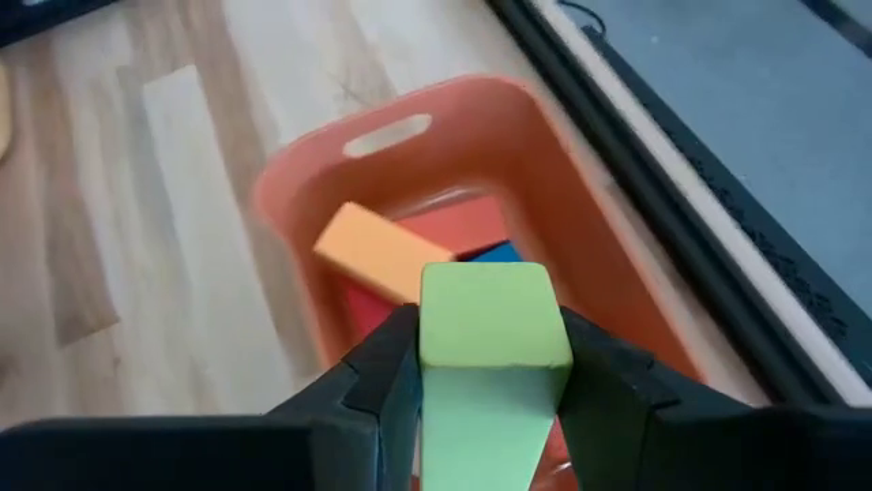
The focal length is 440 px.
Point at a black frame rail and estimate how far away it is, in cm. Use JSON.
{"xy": [654, 177], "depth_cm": 25.6}
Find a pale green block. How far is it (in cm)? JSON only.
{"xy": [489, 328], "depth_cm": 8.7}
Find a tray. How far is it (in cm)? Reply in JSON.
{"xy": [409, 130], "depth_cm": 24.2}
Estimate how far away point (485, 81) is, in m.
0.218
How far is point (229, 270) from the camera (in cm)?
28.0
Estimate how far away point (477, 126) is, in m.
0.242
